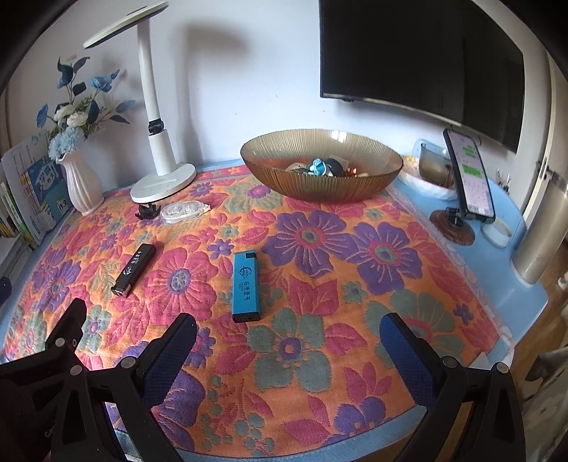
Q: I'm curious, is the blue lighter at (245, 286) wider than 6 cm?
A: No
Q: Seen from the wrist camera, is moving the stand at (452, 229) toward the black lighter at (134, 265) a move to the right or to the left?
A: left
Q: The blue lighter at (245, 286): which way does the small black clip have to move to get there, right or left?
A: right
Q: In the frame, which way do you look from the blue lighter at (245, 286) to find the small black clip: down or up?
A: up
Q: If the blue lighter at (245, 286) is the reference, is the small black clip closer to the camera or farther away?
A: farther
